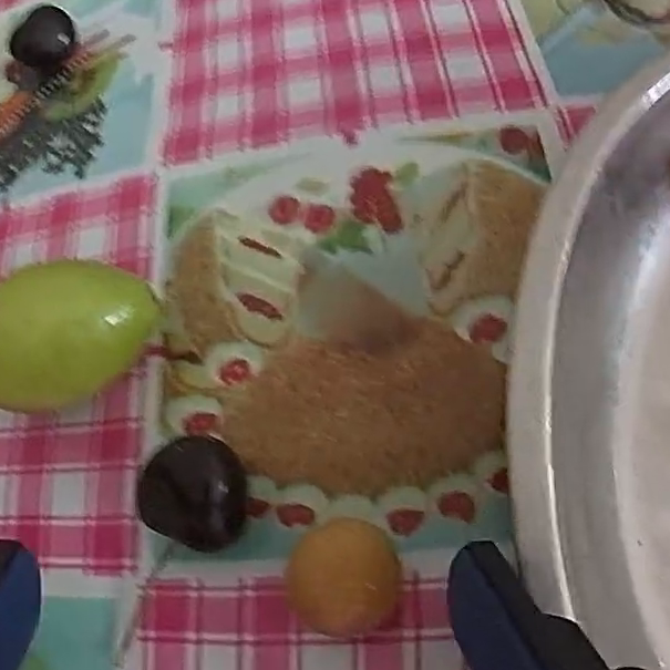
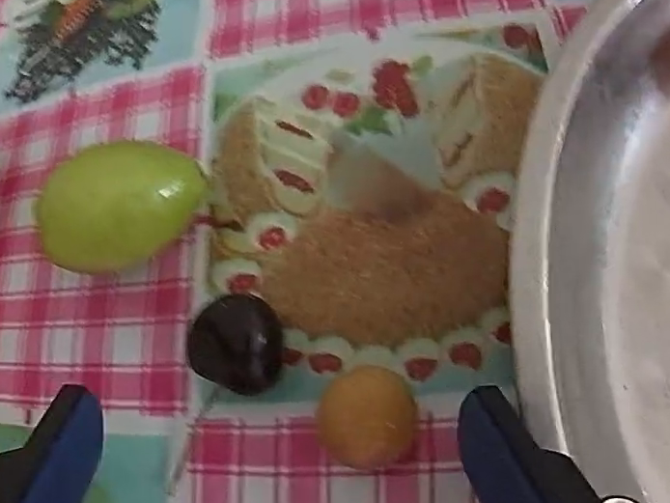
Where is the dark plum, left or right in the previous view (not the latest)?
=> left
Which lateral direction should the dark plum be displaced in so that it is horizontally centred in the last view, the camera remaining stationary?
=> right
